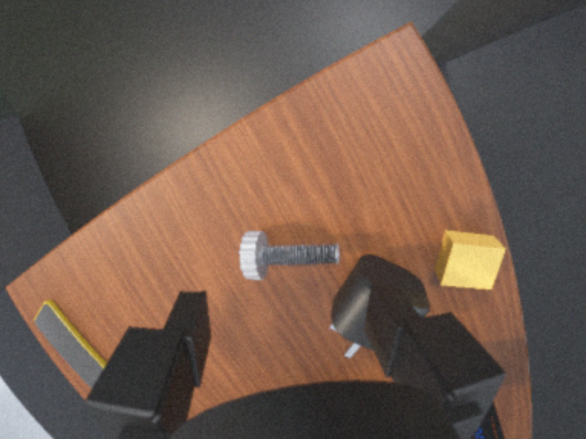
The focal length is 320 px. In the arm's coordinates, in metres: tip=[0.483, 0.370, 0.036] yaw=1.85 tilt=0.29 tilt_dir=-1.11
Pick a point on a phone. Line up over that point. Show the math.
Phone: at (69, 343)
Where the gripper would land: (308, 258)
Error right in the image ≈ -0.263 m
Error up in the image ≈ -0.162 m
Image right, in the arm's axes = (cos(yaw), sin(yaw)) = (cos(1.85), sin(1.85)) = (-0.276, 0.961)
Image up, in the arm's axes = (-sin(yaw), cos(yaw)) = (-0.961, -0.276)
Move = error right * image right + error up * image up = -0.263 * (-0.276, 0.961) + (-0.162) * (-0.961, -0.276) = (0.228, -0.208) m
Target = tip + move = (0.483, 0.370) + (0.228, -0.208) = (0.711, 0.162) m
Distance to move = sqrt(0.228^2 + (-0.208)^2) = 0.309 m
Lined up already (within 0.02 m)? 0.309 >= 0.02, so no
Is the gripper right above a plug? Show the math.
Plug: at (357, 297)
Where the gripper would land: (308, 258)
Error right in the image ≈ 0.028 m
Error up in the image ≈ -0.009 m
Image right, in the arm's axes = (cos(yaw), sin(yaw)) = (cos(1.85), sin(1.85)) = (-0.276, 0.961)
Image up, in the arm's axes = (-sin(yaw), cos(yaw)) = (-0.961, -0.276)
Move = error right * image right + error up * image up = 0.028 * (-0.276, 0.961) + (-0.009) * (-0.961, -0.276) = (0.001, 0.029) m
Target = tip + move = (0.483, 0.370) + (0.001, 0.029) = (0.484, 0.399) m
Distance to move = sqrt(0.001^2 + 0.029^2) = 0.029 m
Lined up (within 0.02 m)? 0.029 >= 0.02, so no
